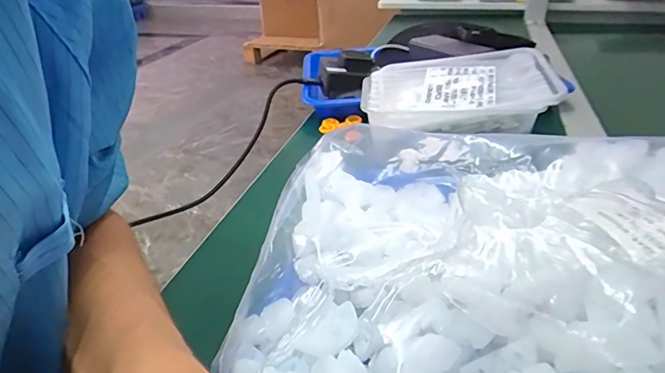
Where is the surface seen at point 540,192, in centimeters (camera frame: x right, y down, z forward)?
(11.4, 0.3, 26.2)

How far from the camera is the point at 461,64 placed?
1.670 ft

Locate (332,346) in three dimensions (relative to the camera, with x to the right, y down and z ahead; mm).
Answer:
(0, 82, 245)

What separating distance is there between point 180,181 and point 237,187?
317 mm

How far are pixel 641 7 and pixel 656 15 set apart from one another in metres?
0.04

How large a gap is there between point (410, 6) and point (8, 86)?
43.46 inches

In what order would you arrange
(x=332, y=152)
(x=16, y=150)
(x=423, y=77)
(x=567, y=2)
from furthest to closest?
1. (x=567, y=2)
2. (x=423, y=77)
3. (x=332, y=152)
4. (x=16, y=150)

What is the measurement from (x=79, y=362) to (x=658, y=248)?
9.53 inches

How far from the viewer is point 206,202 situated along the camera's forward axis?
1.63 meters

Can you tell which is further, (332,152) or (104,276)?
(332,152)

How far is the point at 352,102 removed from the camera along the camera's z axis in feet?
1.78

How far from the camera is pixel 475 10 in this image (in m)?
1.03

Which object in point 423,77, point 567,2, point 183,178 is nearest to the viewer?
point 423,77

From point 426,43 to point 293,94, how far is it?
64.31 inches

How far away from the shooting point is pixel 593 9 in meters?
0.96

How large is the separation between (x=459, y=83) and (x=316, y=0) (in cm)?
241.7

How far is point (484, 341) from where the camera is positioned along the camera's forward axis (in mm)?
238

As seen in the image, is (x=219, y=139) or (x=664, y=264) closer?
(x=664, y=264)

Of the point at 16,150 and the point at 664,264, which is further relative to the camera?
the point at 664,264

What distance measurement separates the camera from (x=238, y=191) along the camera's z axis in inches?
66.79

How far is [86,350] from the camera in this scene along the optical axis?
192 millimetres

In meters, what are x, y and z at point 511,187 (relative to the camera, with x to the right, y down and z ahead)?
(0.100, 0.001, 0.268)

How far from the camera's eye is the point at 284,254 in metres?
0.28
